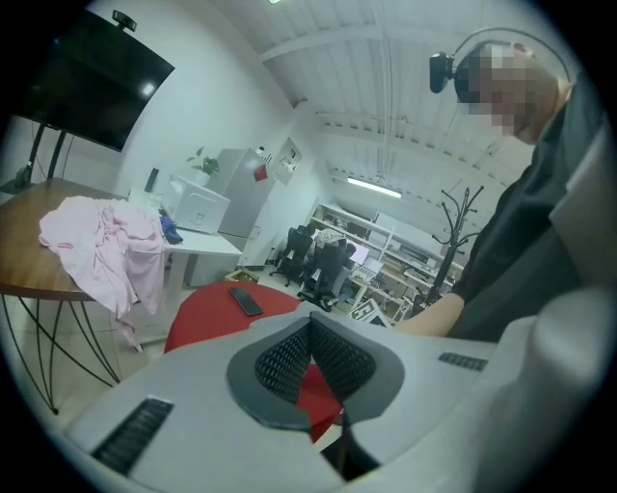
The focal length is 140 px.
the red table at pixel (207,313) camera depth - 347 millimetres
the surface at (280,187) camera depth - 2136 millimetres
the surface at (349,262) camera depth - 1940 millimetres
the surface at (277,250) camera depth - 2965 millimetres
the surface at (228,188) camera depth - 1126 millimetres
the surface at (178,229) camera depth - 616 millimetres
